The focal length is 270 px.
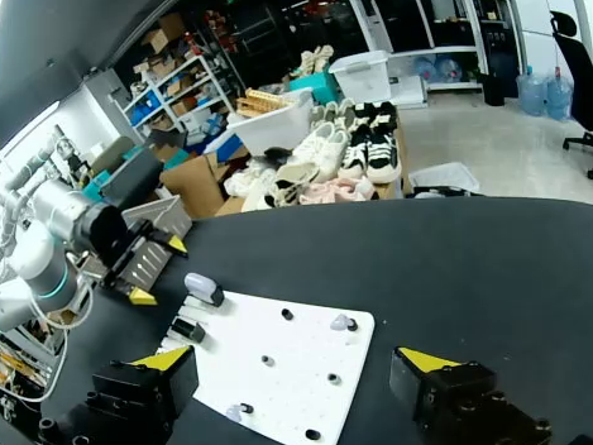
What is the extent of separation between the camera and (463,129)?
70.89 inches

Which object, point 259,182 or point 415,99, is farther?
point 415,99

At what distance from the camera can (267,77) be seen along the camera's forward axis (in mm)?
3586

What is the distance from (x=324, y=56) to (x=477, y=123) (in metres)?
1.440

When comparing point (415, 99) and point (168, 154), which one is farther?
point (168, 154)

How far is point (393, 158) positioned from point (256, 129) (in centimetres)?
70.5

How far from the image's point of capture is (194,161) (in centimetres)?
160.0

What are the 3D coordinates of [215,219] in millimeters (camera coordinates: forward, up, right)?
(572, 9, -178)

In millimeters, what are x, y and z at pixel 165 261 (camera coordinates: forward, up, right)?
(528, -78, -287)

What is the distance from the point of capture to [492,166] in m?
1.391

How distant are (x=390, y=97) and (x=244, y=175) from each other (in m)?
0.847

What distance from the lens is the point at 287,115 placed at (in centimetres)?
114.1

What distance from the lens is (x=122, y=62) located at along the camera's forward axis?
3.564m

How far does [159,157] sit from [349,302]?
3.692 metres

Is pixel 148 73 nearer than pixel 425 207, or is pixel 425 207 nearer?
pixel 425 207

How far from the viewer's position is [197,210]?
1.706m

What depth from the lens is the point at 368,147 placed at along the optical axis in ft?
2.844

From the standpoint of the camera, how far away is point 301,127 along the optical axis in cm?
120.5

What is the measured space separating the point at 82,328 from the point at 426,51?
3.172 metres

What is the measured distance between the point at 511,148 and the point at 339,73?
4.500 feet

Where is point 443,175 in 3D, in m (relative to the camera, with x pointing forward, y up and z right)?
(1.465, 0.316, 0.904)

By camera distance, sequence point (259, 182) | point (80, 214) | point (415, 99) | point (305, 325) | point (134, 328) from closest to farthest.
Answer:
1. point (305, 325)
2. point (80, 214)
3. point (134, 328)
4. point (259, 182)
5. point (415, 99)

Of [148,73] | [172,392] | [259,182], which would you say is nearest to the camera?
[172,392]
